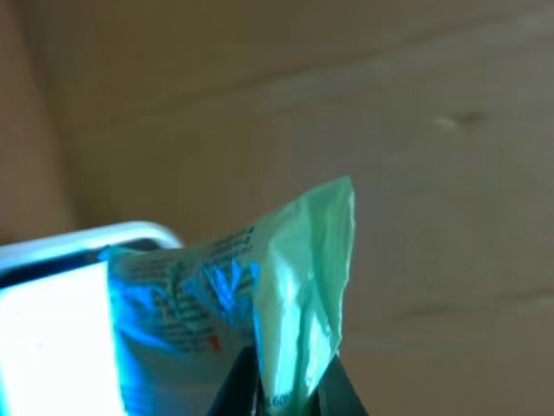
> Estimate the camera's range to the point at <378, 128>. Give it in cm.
24.3
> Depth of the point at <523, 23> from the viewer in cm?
21.7
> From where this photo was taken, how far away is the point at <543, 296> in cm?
23.5
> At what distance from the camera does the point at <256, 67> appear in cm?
25.3
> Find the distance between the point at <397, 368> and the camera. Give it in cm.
26.2
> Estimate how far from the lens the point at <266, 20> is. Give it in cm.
24.7
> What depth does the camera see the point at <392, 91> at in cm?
23.8
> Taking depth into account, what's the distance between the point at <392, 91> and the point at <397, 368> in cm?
15.5
